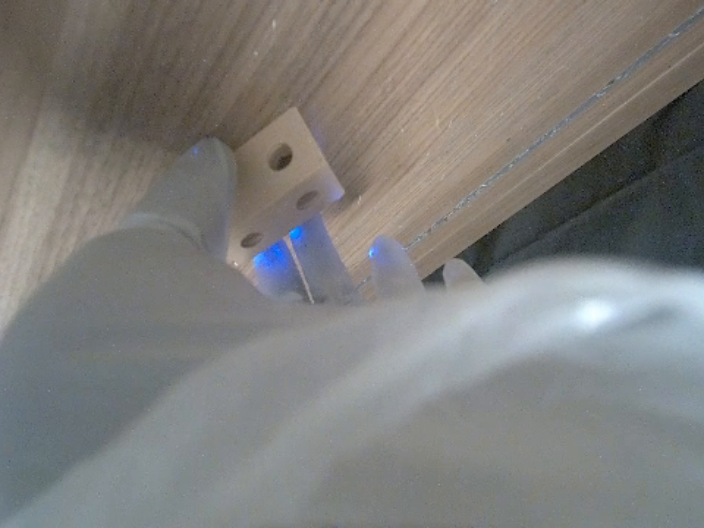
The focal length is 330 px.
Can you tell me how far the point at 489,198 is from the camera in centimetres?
41.2

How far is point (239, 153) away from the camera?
0.436 feet

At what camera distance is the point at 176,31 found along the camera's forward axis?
8.9 cm

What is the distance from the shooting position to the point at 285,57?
4.45 inches

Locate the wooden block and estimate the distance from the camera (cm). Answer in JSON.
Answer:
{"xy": [289, 166], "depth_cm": 12.8}

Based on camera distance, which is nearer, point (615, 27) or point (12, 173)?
point (12, 173)

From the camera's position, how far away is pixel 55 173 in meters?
0.102

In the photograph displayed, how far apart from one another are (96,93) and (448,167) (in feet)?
0.760

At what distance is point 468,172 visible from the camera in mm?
299

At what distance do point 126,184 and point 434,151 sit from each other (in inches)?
7.29

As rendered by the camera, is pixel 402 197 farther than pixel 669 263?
No

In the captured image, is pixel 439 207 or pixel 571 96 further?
pixel 439 207

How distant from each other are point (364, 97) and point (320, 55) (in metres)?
0.035

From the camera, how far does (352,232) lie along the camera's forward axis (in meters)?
0.276

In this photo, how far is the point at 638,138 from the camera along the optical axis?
500 millimetres

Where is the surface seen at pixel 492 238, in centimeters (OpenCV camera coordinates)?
(24.9, -4.1, 59.8)

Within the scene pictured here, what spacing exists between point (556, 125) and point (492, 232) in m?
0.297

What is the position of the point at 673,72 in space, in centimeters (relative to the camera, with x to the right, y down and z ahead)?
(33.5, -18.3, 36.4)
